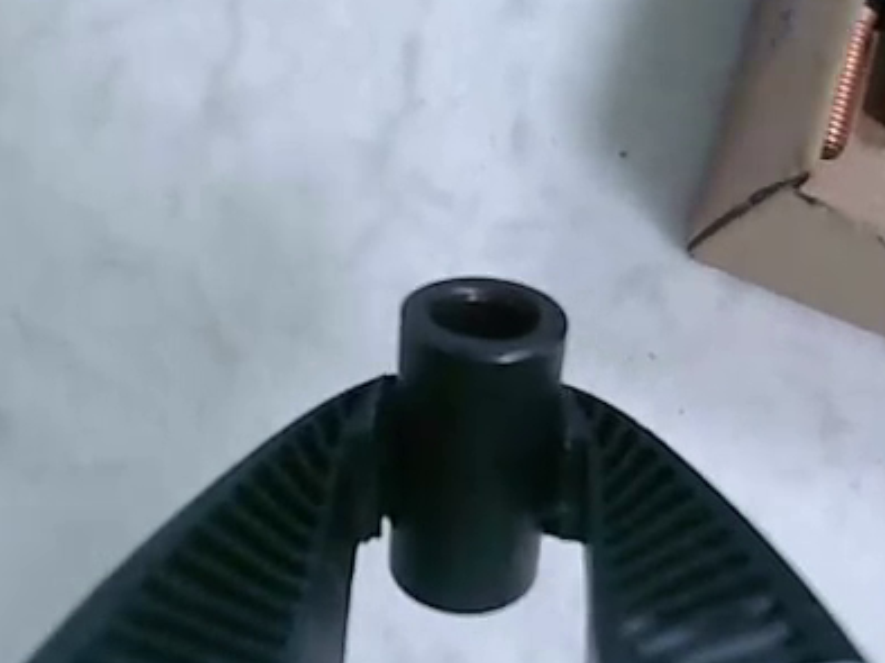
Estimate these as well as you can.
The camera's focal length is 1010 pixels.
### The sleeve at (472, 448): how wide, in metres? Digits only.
0.022

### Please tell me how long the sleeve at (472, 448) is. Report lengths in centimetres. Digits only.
4.2

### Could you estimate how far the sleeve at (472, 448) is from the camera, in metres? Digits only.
0.117

